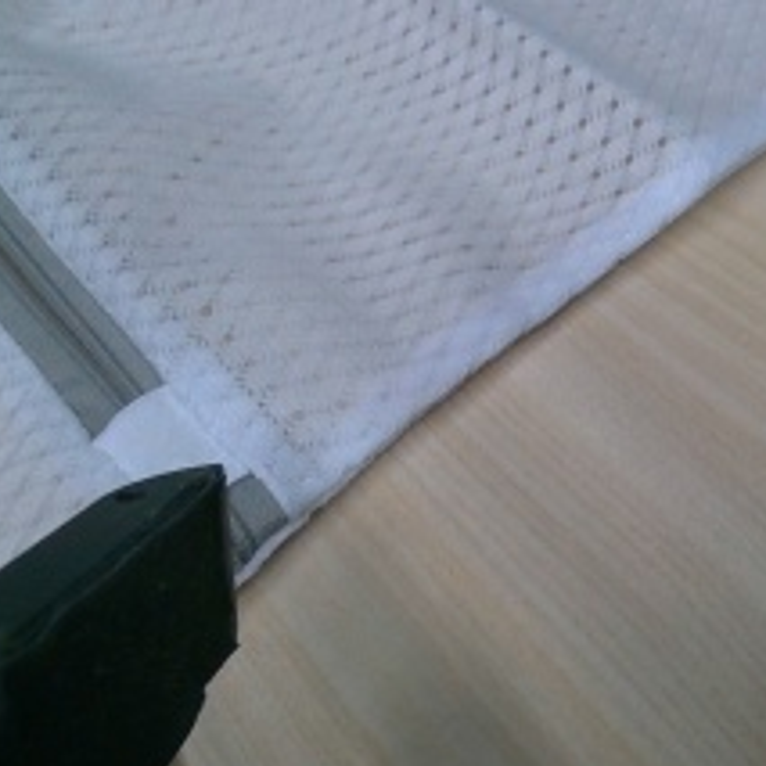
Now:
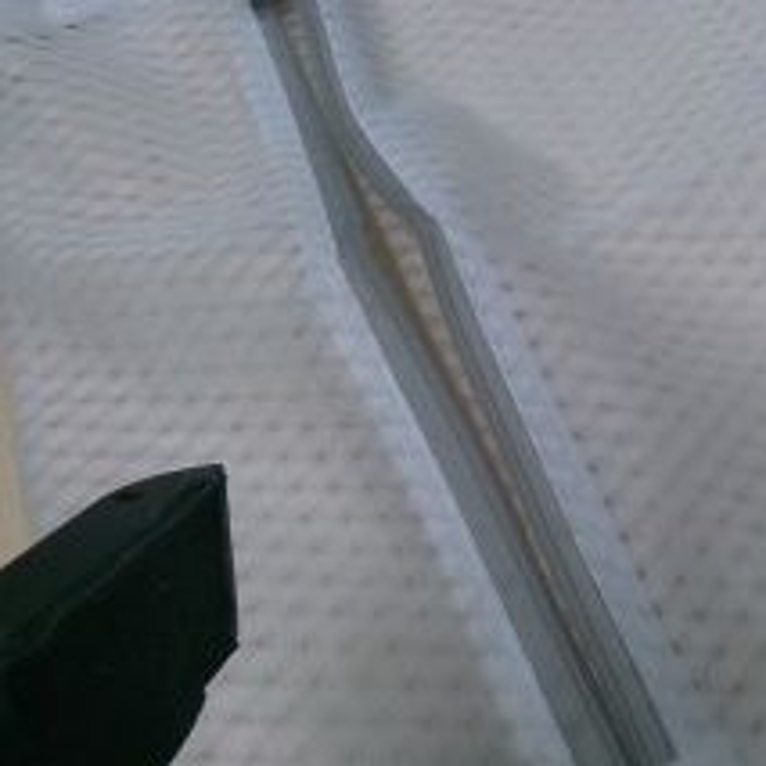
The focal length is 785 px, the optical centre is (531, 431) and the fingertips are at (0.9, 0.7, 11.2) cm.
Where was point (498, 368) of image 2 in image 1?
out of view
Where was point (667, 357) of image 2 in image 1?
[150, 108]
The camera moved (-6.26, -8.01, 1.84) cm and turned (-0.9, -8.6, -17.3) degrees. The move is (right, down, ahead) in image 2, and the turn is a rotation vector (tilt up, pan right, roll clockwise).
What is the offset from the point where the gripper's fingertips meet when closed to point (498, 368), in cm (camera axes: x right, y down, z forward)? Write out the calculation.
Same point in image 1: out of view, so can't triangulate
Depth ≈ 15.7 cm
Right of the camera = (x − centre x) × depth ÷ focal length = (498 − 531) × 15.7 ÷ 785 = -0.7 cm
Down from the camera = (y − centre y) × depth ÷ focal length = (368 − 431) × 15.7 ÷ 785 = -1.3 cm
From the fingertips = (right, down, depth) − fingertips = (-0.7, -1.3, 15.7) − (0.9, 0.7, 11.2) = (-1.6, -2.0, 4.5) cm
Between the fingers? no
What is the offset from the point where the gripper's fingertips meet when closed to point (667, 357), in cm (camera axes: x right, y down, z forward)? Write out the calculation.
Same point in image 1: (150, 108)
Lens distortion: small
Without the rotation = (150, 108) rotated by (0.9, 8.6, 17.3) degrees = (390, 32)
Parallax in y = 32 − 357 = -325 px
Pixels from centre = 32 − 431 = -399 px
Depth = (focal length × move down − pixels from centre × move ahead) ÷ parallax = (785 × (-8.01) − (-399) × 1.84) ÷ (-325) = (-6287.85 − (-734.16)) ÷ (-325) = -5553.69 ÷ (-325) = 17.1 cm
Right of the camera = (x − centre x) × depth ÷ focal length = (667 − 531) × 17.1 ÷ 785 = 3.0 cm
Down from the camera = (y − centre y) × depth ÷ focal length = (357 − 431) × 17.1 ÷ 785 = -1.6 cm
From the fingertips = (right, down, depth) − fingertips = (3.0, -1.6, 17.1) − (0.9, 0.7, 11.2) = (2.1, -2.3, 5.9) cm
Between the fingers? no
